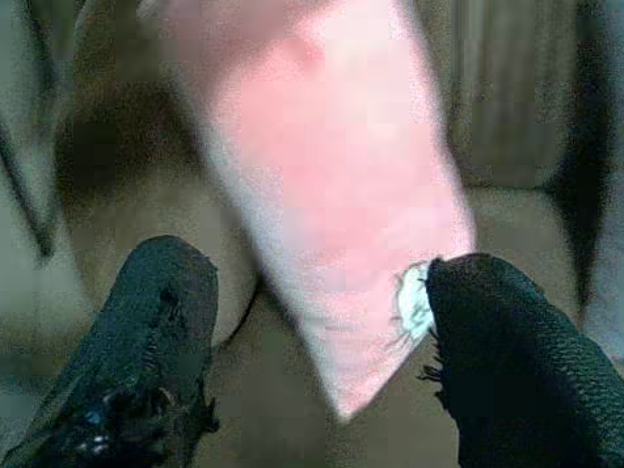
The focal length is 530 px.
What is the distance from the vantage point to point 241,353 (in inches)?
20.72

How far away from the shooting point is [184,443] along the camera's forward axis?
0.218 ft

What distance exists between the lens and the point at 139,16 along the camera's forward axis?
41.8cm

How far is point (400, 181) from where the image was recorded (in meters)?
0.42

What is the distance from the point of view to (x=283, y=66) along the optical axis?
36.0 cm

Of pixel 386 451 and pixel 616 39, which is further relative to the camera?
pixel 616 39

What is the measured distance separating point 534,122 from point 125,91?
0.48 metres

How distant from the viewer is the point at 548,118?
64.8cm

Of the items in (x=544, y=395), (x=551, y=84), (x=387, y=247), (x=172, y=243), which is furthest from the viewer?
(x=551, y=84)

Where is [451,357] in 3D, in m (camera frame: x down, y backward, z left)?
(0.020, -0.091, -0.023)

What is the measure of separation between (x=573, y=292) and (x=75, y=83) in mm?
534

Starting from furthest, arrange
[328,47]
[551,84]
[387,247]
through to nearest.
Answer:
[551,84], [387,247], [328,47]

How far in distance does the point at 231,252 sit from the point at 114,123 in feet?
0.51

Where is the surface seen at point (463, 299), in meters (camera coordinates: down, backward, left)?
(0.011, -0.088, -0.024)

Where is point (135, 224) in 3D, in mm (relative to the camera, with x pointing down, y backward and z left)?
(-7, -402, 135)

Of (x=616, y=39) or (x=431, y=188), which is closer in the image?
(x=431, y=188)

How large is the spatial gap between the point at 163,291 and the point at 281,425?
1.427 ft

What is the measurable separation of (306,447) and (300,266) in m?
0.17

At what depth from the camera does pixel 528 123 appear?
25.63 inches

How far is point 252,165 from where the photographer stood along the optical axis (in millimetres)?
380

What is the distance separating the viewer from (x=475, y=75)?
0.61 metres
